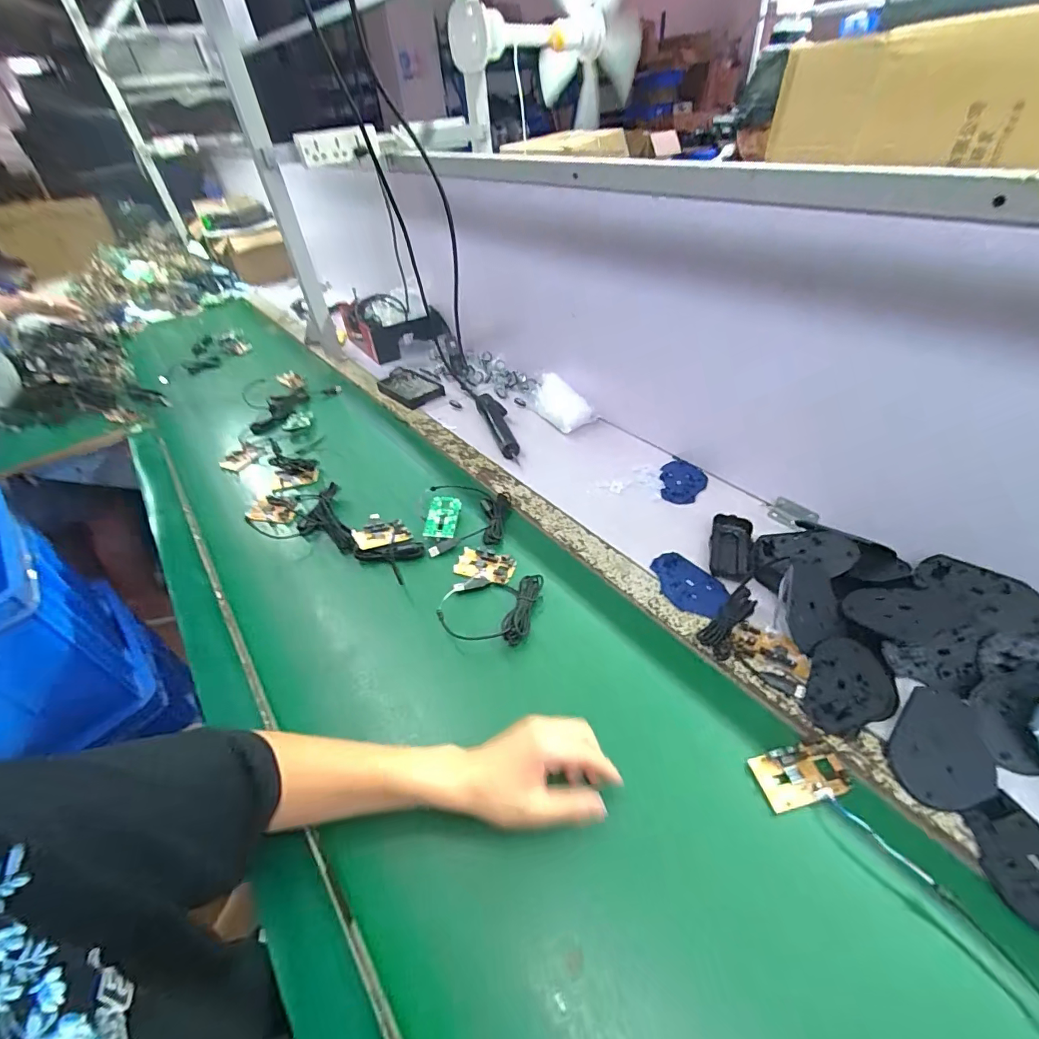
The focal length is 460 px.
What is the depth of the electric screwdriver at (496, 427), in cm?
85.5
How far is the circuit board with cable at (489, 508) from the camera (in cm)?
70.1
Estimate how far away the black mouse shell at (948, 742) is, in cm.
41.7
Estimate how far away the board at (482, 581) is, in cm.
58.6
